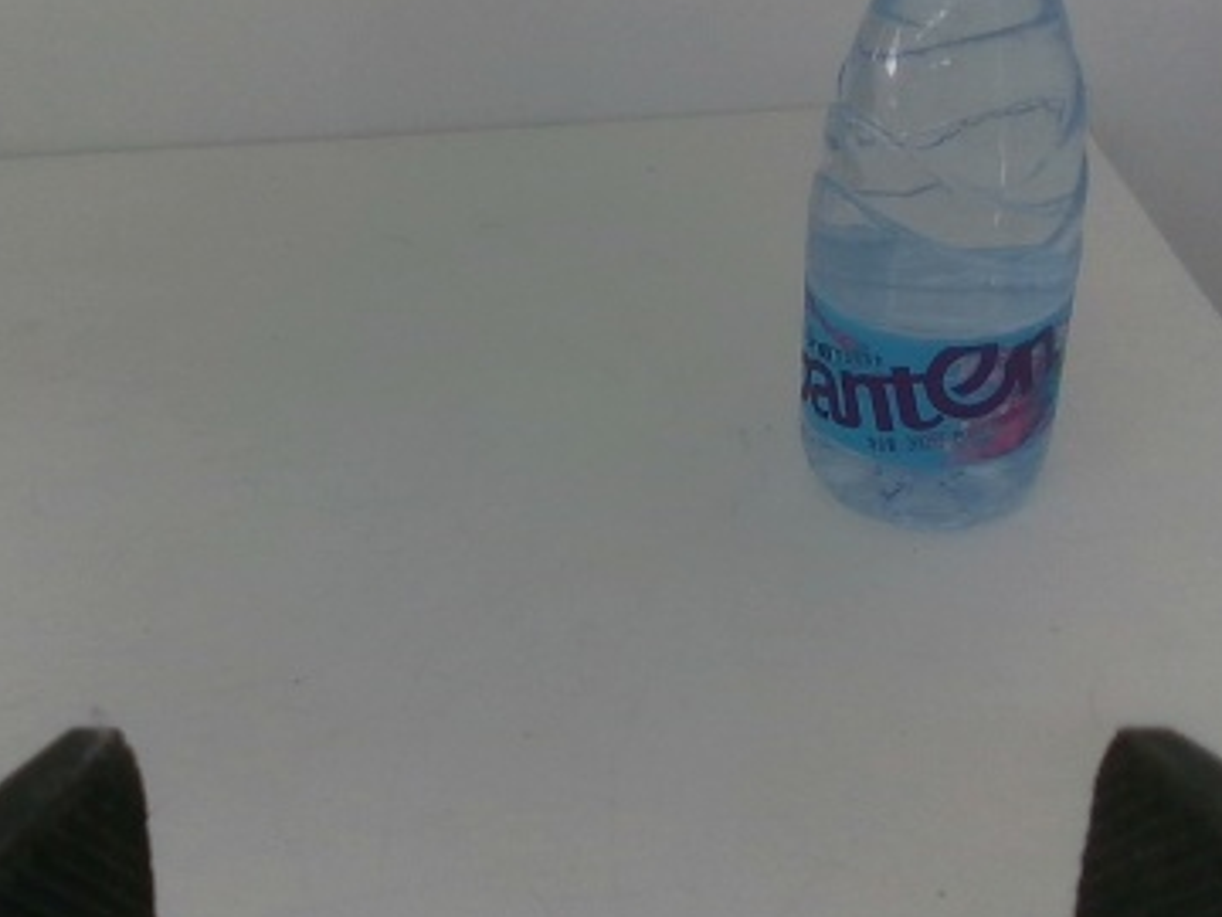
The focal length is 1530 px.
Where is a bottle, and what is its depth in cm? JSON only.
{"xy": [945, 249], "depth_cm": 36.3}
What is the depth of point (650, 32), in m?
0.618
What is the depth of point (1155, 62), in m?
0.629
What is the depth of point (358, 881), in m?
0.320
